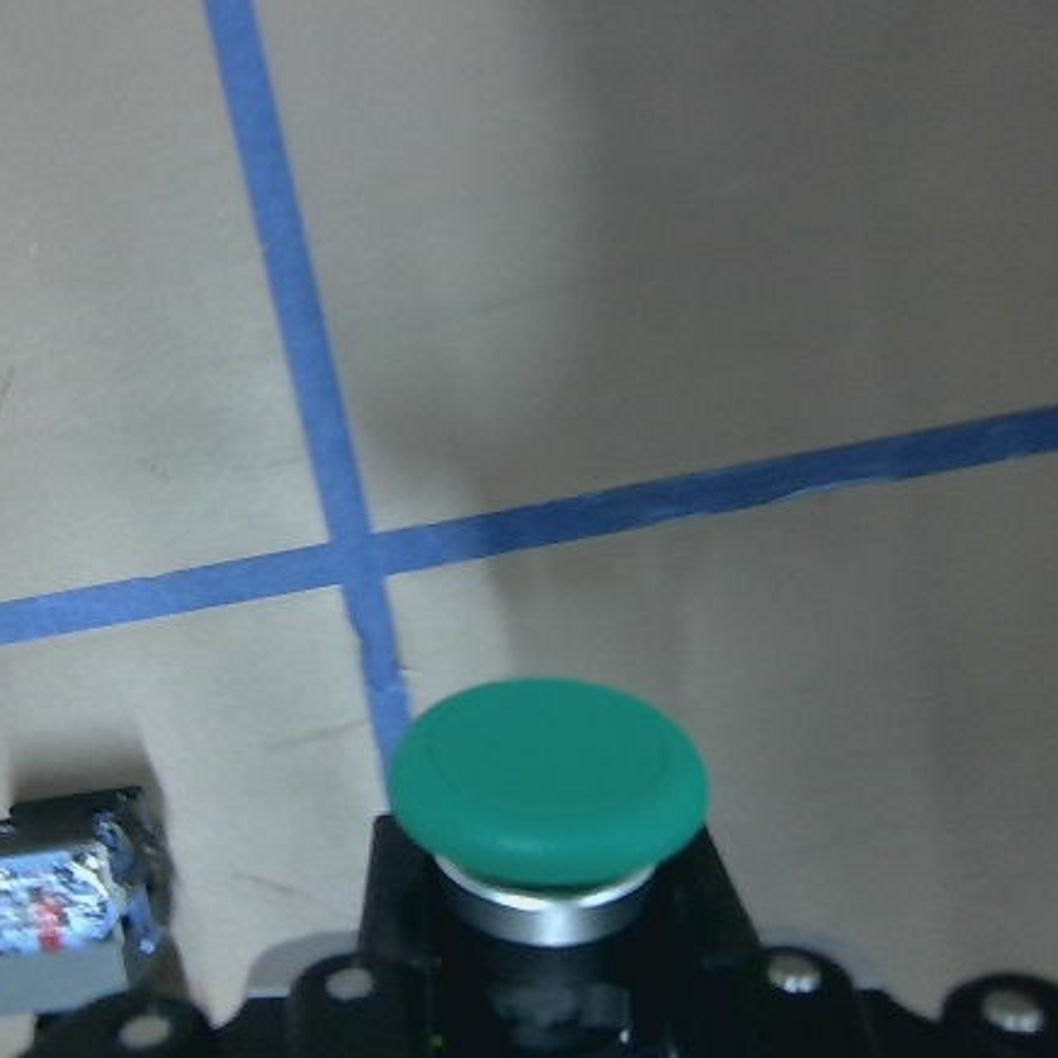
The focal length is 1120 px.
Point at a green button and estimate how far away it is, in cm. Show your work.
Pixel: (535, 780)
Edge pixels: (391, 785), (707, 785)
Size in pixels = 707 - 391 = 316 px
Real size ~ 3.9 cm
Depth = focal length * real size / size in pixels = 1120 * 3.9 / 316 = 13.8 cm
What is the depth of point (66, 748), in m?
0.268
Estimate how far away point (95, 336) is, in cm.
24.7
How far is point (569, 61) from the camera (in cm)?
23.3
